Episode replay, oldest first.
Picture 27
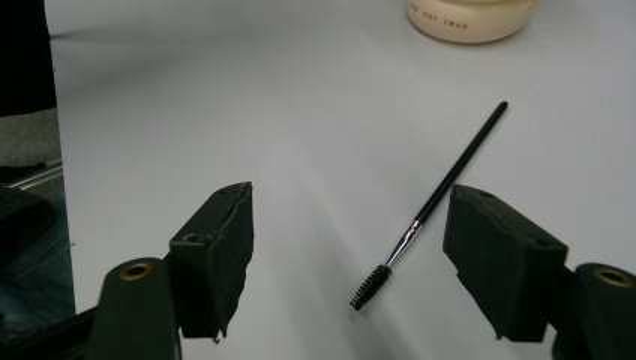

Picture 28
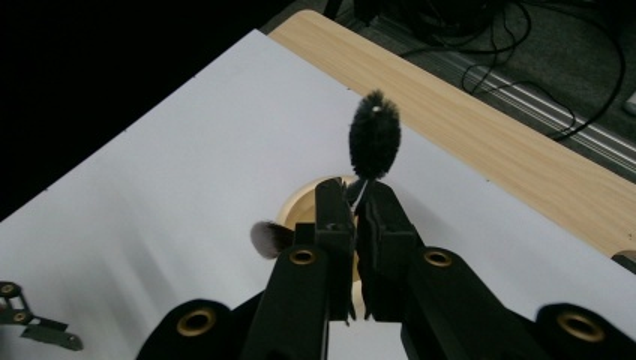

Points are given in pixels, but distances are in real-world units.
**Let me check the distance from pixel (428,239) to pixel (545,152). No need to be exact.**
18 cm

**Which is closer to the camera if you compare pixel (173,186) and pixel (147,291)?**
pixel (147,291)

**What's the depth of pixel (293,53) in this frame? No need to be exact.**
48 cm

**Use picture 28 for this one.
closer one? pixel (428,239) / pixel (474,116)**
pixel (428,239)

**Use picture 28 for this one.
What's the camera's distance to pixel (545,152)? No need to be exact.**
37 cm

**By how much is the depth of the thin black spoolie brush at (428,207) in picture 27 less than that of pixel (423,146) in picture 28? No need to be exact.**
19 cm

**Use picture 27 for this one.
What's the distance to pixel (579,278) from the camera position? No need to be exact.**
6 cm

